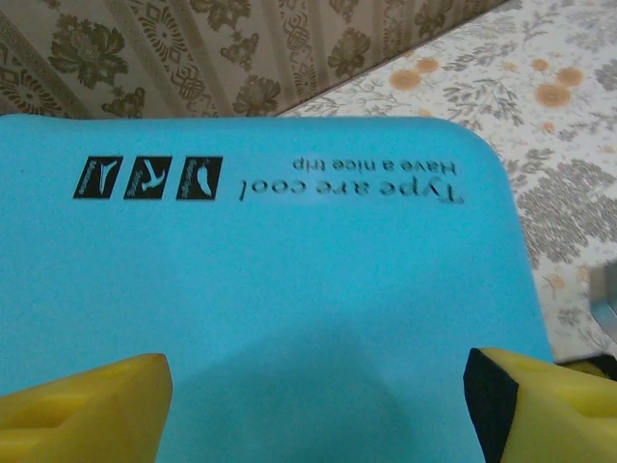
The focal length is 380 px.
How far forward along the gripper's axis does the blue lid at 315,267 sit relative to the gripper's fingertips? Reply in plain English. The gripper's remaining advance to be level with the blue lid at 315,267 is 0.071 meters.
